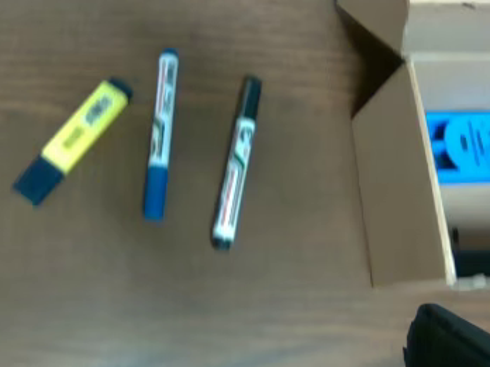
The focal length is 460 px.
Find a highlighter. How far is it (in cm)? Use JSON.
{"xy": [107, 101], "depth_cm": 35.4}
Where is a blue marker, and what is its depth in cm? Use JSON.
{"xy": [164, 111], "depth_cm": 35.3}
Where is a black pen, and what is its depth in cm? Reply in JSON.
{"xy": [248, 104], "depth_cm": 36.0}
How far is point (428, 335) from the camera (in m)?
0.09
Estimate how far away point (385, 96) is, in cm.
30.9
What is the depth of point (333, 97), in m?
0.38
